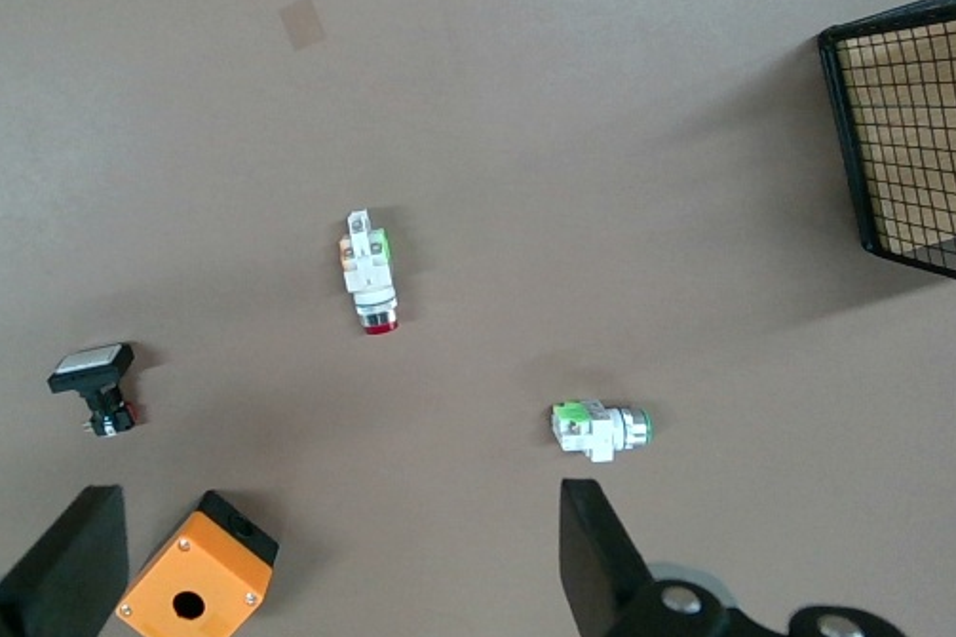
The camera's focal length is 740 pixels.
the orange box at [204, 582] side-to-side offset from the jaws: 117 millimetres left.
fingers to the orange box at [204, 582] forward along the tool axis: 310 millimetres.
